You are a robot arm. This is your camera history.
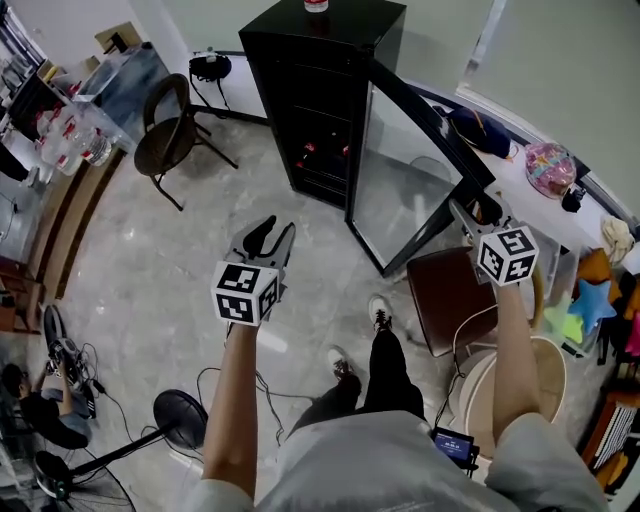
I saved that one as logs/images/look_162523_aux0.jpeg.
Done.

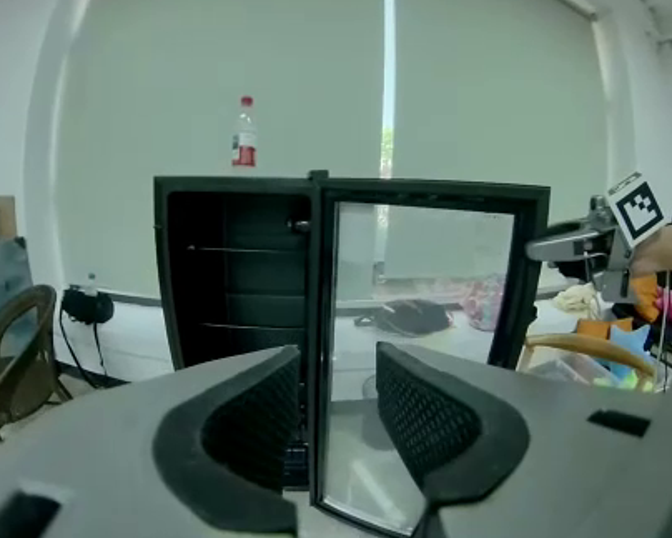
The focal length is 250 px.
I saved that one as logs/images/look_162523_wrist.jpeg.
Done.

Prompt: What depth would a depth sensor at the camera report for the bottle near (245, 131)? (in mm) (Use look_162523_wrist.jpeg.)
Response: 568 millimetres

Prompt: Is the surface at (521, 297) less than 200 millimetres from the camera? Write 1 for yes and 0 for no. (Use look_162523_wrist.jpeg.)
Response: 0

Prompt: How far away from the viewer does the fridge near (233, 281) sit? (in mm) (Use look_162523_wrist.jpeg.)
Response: 837 millimetres

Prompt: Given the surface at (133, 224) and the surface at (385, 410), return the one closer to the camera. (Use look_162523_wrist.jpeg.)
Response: the surface at (385, 410)

